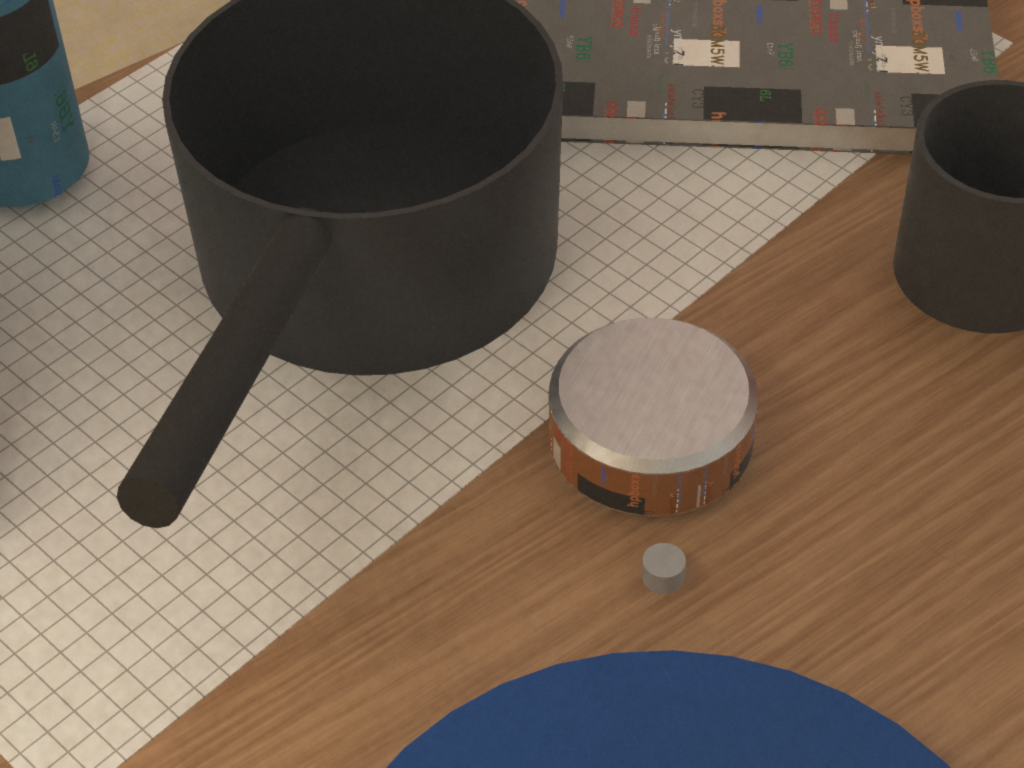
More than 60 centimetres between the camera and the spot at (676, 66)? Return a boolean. true
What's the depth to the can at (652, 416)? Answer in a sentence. It's roughly 76.7 centimetres from the lens.
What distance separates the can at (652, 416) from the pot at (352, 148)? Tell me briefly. ~24.3 centimetres
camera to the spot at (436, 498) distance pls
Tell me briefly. Roughly 78.6 centimetres.
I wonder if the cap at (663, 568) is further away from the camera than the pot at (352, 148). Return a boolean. false
